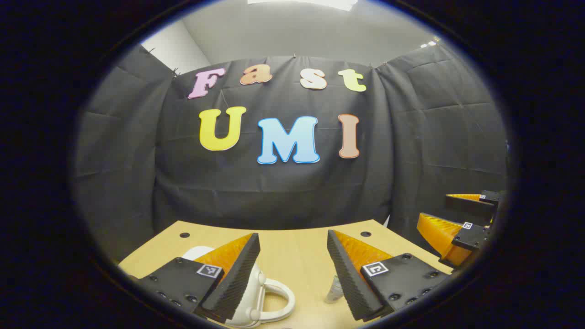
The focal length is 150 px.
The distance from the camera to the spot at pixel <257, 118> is 642 millimetres.
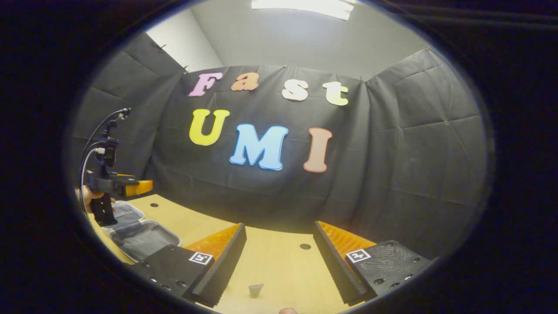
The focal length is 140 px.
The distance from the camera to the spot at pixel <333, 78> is 898 millimetres.
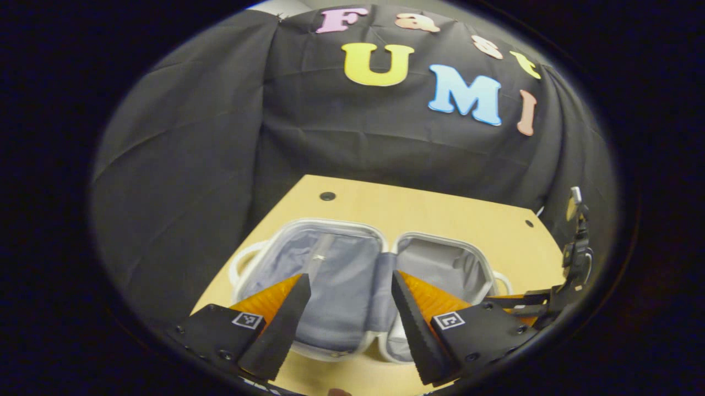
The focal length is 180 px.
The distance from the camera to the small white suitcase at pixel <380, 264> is 302 millimetres.
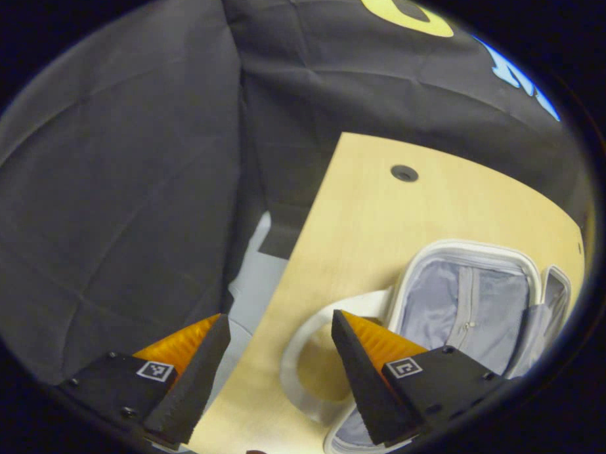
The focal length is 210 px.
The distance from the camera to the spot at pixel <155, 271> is 507 millimetres.
